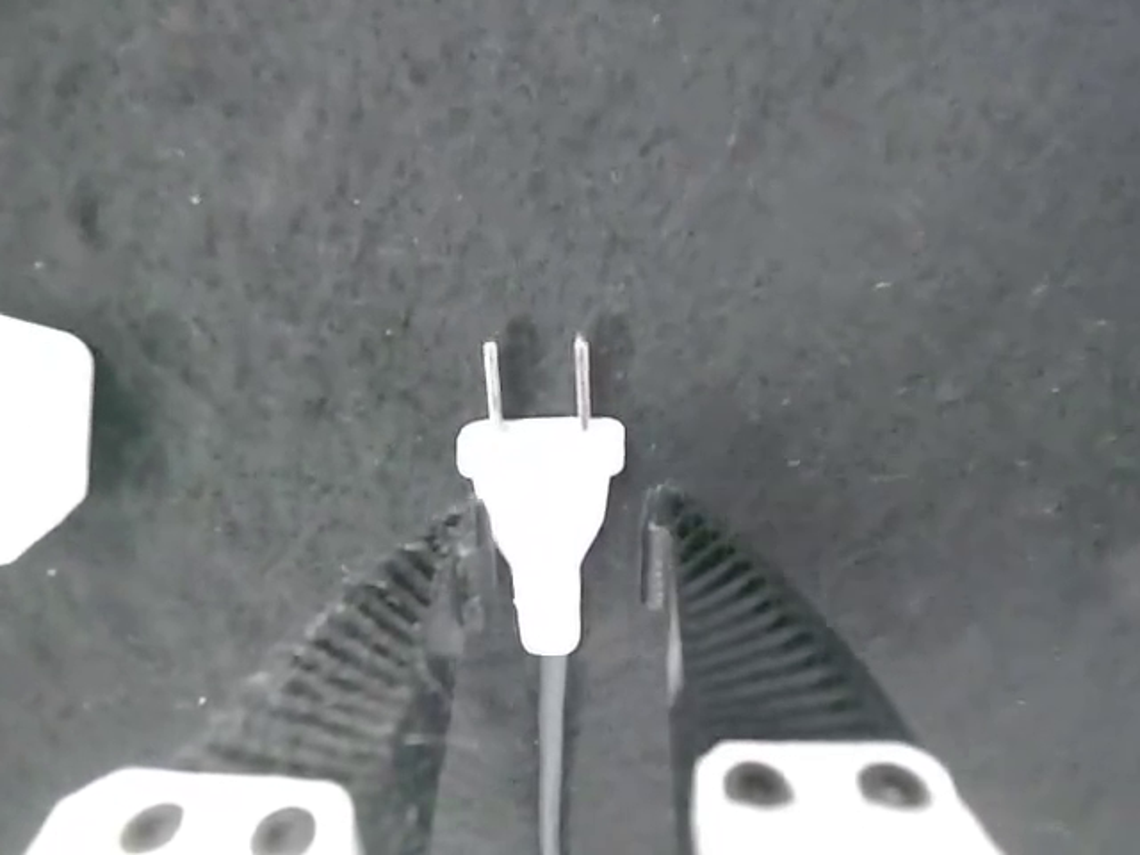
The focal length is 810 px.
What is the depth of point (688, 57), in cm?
10.6
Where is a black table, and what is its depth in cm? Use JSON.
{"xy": [891, 214], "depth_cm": 11.4}
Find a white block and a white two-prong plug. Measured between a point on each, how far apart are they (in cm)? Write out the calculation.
White block: at (32, 437), depth: about 11.6 cm
White two-prong plug: at (538, 508), depth: about 11.4 cm
Offset in the image plane: about 7.3 cm
Depth offset = 11.6 - 11.4 = 0.2 cm
Straight-line distance = sqrt(offset in the image plane^2 + depth offset^2) = sqrt(7.3^2 + 0.2^2) = 7.3 cm
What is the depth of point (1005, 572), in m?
0.14
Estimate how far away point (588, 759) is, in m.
0.15
